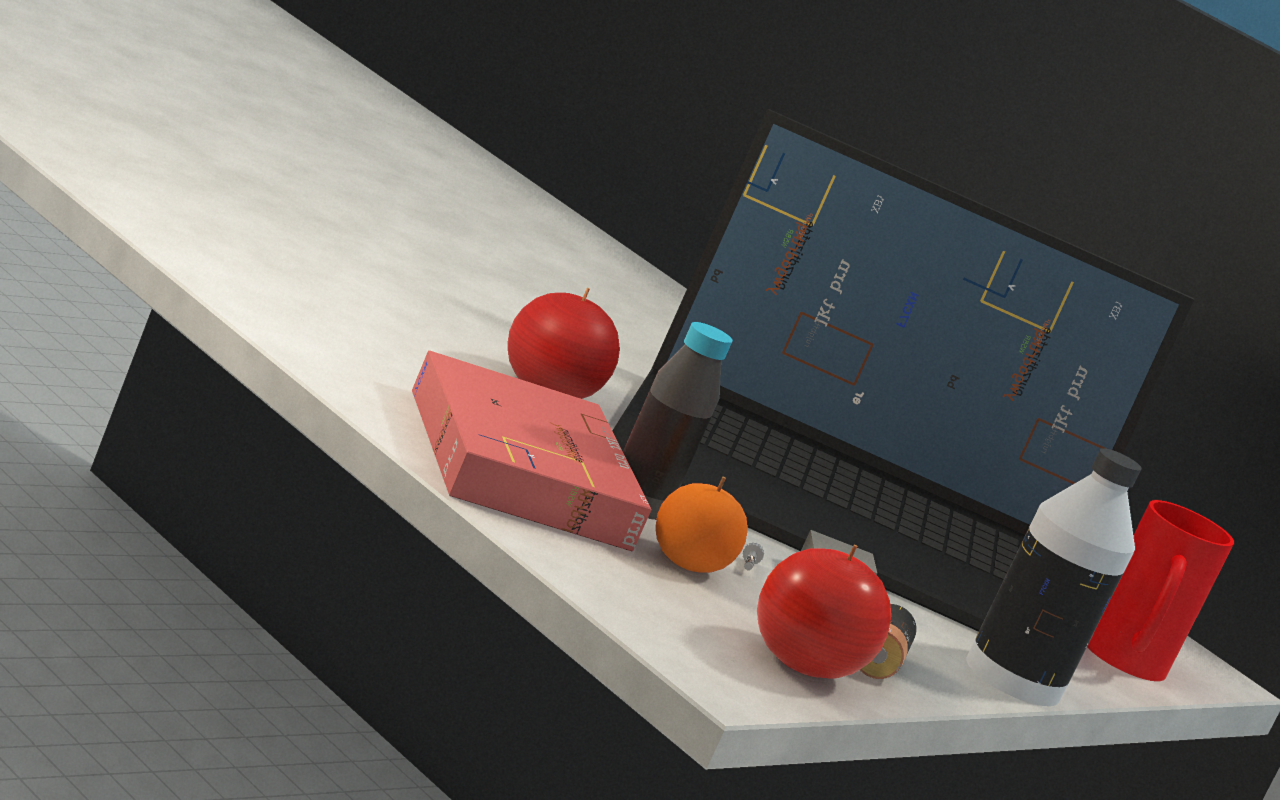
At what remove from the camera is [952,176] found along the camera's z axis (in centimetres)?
272.4

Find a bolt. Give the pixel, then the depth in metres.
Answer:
[752, 555], 2.068 metres

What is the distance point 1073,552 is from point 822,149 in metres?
0.470

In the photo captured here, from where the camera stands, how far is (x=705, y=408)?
2.064 metres

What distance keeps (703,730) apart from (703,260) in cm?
63.7

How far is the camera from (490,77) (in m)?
3.113

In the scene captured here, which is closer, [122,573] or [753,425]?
[753,425]

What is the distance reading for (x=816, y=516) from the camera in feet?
7.208

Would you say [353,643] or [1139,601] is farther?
[353,643]

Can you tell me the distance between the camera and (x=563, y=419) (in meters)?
2.099

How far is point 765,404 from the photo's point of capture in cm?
237.2

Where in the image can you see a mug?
(1160, 590)

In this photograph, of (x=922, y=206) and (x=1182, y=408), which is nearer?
(x=922, y=206)

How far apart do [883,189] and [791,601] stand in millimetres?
550

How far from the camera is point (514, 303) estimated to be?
243.1 cm

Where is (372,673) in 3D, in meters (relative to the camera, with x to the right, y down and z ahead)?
(-0.277, 0.283, 3.184)

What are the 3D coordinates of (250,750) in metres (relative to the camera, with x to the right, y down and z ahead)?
(-0.383, 0.344, 3.019)

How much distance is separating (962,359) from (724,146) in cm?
60.5

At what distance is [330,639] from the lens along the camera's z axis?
10.592ft
